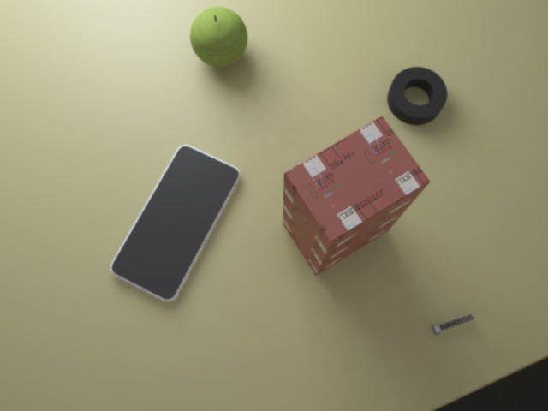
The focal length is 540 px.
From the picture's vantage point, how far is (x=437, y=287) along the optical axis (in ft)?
1.78

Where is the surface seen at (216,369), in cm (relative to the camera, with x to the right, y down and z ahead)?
(-5.7, 16.1, 52.4)

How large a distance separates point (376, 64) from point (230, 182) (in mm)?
218

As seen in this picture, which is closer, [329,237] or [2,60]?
[329,237]

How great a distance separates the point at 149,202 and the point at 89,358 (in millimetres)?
166

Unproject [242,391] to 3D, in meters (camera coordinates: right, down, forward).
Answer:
(-0.030, 0.180, 0.518)

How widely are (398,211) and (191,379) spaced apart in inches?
10.11

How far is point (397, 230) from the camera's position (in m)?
0.56

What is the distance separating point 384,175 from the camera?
40.4cm

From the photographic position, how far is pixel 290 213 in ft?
1.57

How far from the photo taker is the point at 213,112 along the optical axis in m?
0.60

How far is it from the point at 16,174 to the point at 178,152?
0.585 feet

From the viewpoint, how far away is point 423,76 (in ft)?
1.93

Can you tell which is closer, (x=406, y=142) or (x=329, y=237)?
(x=329, y=237)

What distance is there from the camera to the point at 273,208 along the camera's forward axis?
0.57 m

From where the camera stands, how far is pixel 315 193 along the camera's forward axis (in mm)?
401

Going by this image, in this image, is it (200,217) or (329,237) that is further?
(200,217)
